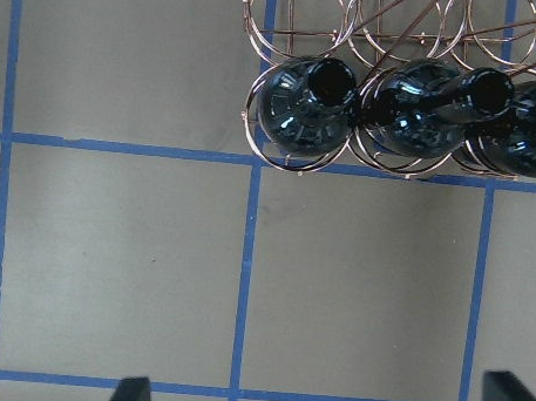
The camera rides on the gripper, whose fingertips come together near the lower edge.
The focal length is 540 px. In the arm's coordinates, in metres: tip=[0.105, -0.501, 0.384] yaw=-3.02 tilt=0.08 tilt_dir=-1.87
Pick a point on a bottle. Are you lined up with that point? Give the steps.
Bottle: pixel (307, 95)
Going straight down, the gripper lands at: (273, 237)
Offset right in the image ≈ 0.012 m
Offset up in the image ≈ 0.104 m
Image right, in the arm's axes = (cos(yaw), sin(yaw)) = (cos(-3.02), sin(-3.02)) = (-0.993, -0.121)
Image up, in the arm's axes = (-sin(yaw), cos(yaw)) = (0.121, -0.993)
Move = offset right × image right + offset up × image up = 0.012 × (-0.993, -0.121) + 0.104 × (0.121, -0.993) = (0.001, -0.105) m
Goal = tip + move = (0.105, -0.501) + (0.001, -0.105) = (0.106, -0.606) m
Distance to move = √(0.001² + (-0.105)²) = 0.105 m
Lined up (within 0.02 m)? 0.105 ≥ 0.02, so no
